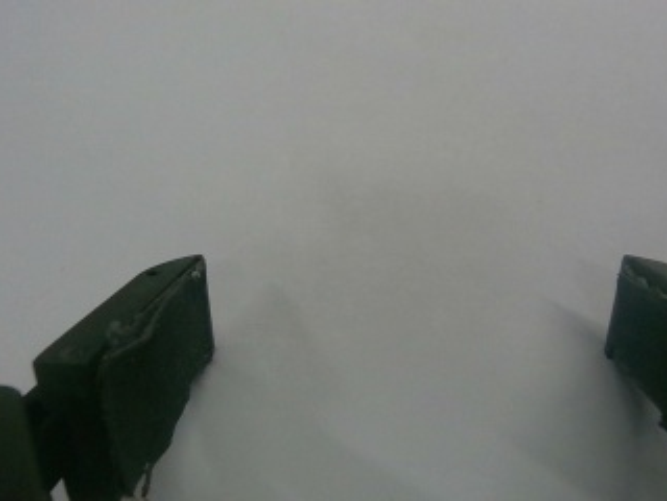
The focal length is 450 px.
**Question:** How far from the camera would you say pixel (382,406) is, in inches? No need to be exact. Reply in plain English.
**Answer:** About 4 inches from the camera.

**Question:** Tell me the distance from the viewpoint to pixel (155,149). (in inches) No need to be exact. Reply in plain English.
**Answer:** 6 inches, roughly.

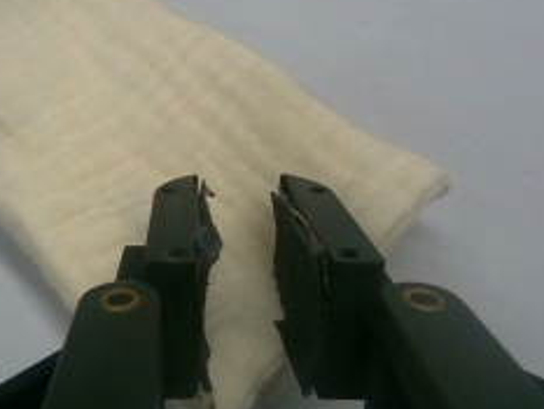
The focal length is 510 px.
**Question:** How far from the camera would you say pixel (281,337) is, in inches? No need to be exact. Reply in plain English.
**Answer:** About 4 inches from the camera.

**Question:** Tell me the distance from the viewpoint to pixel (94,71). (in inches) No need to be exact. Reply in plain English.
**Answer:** 6 inches, roughly.

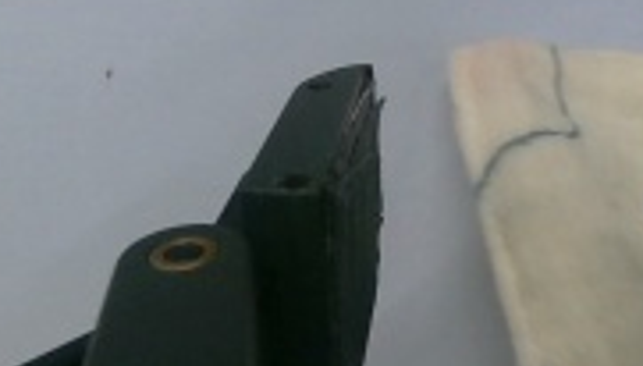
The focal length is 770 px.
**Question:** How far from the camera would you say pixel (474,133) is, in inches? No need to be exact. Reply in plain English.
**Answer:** About 6 inches from the camera.

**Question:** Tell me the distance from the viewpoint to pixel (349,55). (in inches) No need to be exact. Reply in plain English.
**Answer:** 7 inches, roughly.

